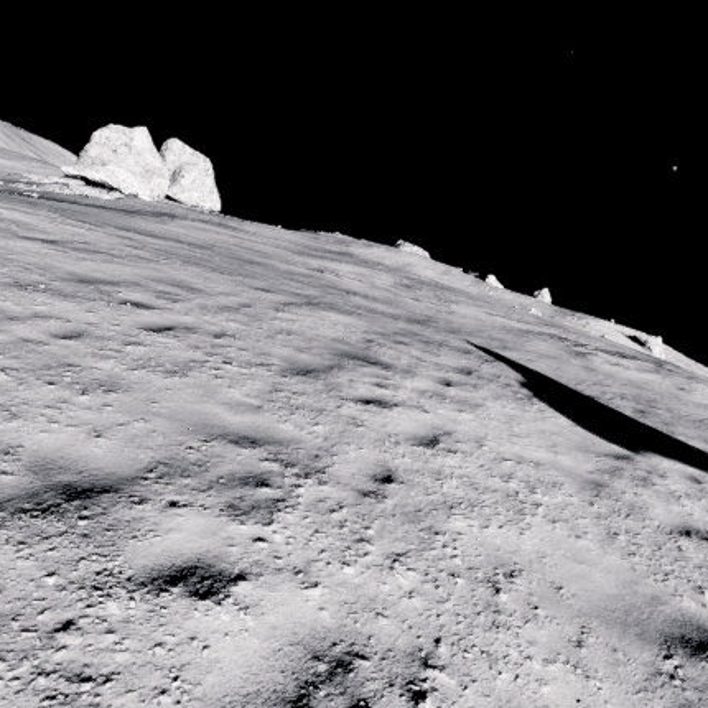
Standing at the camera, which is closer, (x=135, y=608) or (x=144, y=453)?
(x=135, y=608)

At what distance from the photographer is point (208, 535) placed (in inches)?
152

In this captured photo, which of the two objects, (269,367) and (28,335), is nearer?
(28,335)

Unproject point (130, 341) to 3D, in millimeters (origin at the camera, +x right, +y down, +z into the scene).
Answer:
(-2852, -180, 6818)

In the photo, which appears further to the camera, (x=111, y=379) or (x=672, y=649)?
(x=111, y=379)

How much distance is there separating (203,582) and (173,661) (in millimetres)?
579

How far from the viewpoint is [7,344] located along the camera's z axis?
572cm

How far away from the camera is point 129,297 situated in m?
8.59

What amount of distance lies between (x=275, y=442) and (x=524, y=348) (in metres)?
12.4

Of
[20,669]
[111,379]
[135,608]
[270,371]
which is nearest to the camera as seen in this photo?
[20,669]

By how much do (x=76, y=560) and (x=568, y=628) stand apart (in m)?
3.45

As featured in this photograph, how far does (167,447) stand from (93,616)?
1.87 metres

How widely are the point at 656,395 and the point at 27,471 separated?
15.3 metres

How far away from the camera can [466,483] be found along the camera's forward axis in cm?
583

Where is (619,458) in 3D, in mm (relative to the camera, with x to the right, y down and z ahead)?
(4130, 1595, 8233)

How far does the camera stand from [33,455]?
414cm

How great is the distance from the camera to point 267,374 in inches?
281

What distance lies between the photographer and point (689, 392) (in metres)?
16.6

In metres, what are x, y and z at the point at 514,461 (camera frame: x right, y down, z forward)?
(2.03, 1.34, 6.71)

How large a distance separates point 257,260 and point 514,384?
9.45 metres

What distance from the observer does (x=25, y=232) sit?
35.2 feet

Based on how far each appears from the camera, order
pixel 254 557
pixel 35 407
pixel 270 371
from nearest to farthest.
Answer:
pixel 254 557
pixel 35 407
pixel 270 371

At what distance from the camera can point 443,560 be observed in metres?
4.39
